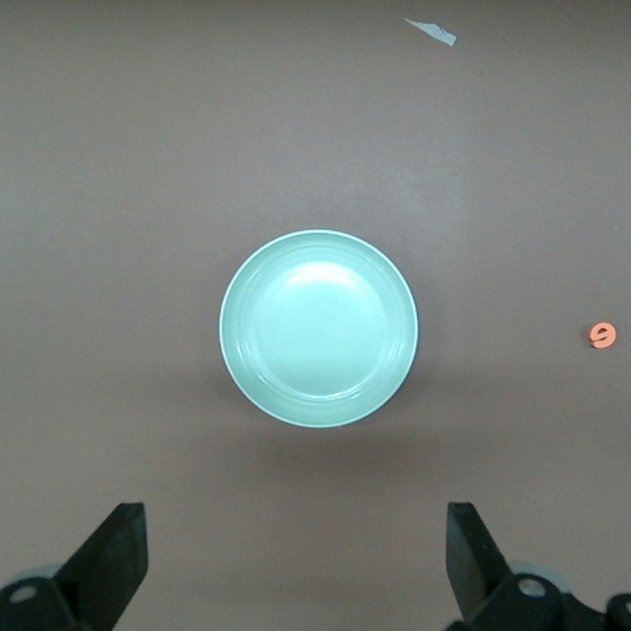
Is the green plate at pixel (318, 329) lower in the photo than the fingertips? no
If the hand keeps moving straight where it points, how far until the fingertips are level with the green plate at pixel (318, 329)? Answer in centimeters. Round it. 37 cm
